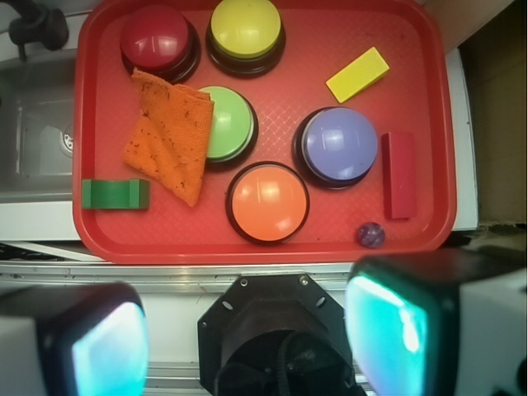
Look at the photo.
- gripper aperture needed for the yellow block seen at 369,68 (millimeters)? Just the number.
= 31
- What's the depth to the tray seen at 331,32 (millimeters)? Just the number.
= 300
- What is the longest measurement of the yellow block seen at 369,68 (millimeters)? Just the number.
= 61
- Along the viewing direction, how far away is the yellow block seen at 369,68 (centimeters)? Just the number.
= 28.0
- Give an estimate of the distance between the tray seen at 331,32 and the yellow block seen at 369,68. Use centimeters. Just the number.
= 6.5
